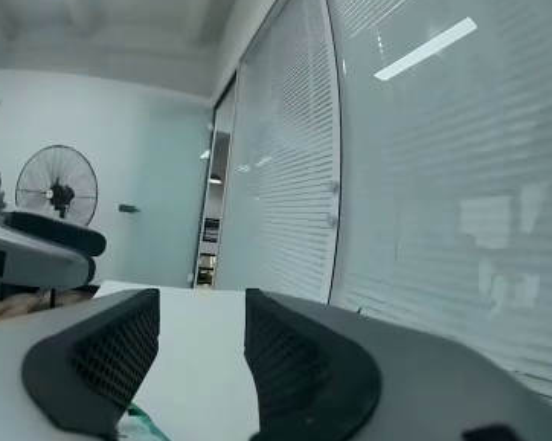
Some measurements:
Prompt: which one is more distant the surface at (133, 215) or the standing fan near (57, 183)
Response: surface at (133, 215)

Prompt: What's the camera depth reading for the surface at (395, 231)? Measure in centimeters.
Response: 52

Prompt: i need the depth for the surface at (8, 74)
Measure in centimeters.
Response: 115

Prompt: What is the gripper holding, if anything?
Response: The gripper isn't holding anything.

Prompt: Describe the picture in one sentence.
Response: A gripper with two black, textured fingers points over a white surface in a room with glass partitions, white blinds and a large black fan near the far wall.

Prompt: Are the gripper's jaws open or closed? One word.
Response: Open

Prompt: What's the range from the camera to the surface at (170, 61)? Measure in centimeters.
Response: 215

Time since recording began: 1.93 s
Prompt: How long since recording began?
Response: It has been 1.93 s since recording began.

